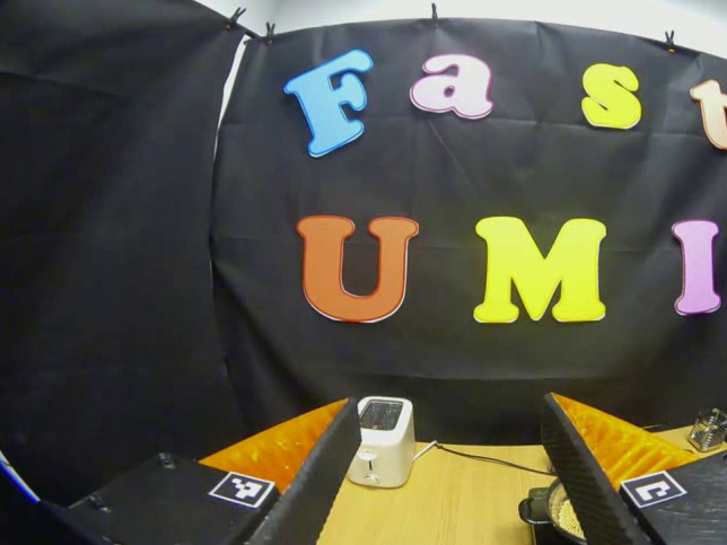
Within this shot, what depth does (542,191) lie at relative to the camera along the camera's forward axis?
60.4 cm

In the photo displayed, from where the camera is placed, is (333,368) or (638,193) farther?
(333,368)

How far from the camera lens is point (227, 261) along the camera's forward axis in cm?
79.5

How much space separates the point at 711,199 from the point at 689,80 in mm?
340

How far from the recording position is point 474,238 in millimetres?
657

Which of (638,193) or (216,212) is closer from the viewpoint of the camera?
(638,193)

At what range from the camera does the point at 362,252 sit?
2.349 feet

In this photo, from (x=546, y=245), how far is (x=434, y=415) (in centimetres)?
47.3

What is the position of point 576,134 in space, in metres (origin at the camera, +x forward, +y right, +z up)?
(0.567, 0.403, 0.310)

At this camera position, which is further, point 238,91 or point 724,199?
point 238,91

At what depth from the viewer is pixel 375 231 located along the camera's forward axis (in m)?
0.705

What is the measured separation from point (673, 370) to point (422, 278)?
2.067 feet

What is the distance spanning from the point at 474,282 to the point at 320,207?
35.4 centimetres

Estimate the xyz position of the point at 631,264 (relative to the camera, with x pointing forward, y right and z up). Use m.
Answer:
(0.570, 0.523, 0.010)

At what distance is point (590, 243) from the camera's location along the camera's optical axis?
59.2 centimetres

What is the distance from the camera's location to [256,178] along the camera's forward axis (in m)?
0.755

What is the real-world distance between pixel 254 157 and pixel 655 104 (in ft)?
2.966

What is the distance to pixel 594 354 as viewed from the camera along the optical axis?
61.6 cm

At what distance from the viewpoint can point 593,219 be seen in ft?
1.926

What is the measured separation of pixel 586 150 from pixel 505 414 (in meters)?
0.654

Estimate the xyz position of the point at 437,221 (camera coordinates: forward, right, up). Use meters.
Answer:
(0.670, 0.139, 0.110)
